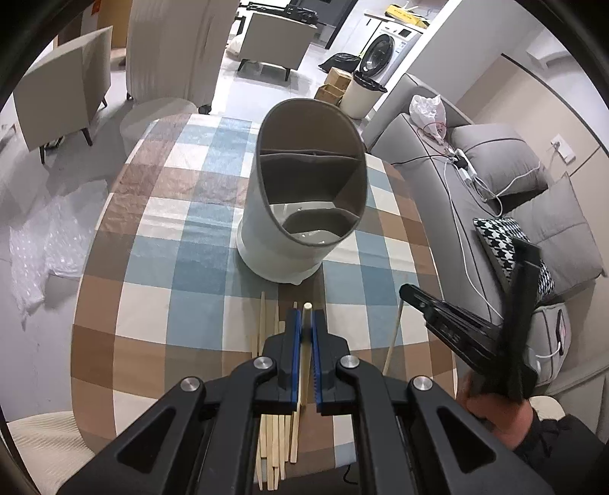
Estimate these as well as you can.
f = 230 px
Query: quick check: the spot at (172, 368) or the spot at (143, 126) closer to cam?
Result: The spot at (172, 368).
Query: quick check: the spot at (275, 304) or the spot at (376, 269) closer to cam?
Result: The spot at (275, 304).
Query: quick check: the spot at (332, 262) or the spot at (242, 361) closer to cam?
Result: The spot at (242, 361).
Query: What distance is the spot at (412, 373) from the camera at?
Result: 29.8 cm.
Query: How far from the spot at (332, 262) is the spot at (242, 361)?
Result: 18.0 cm.
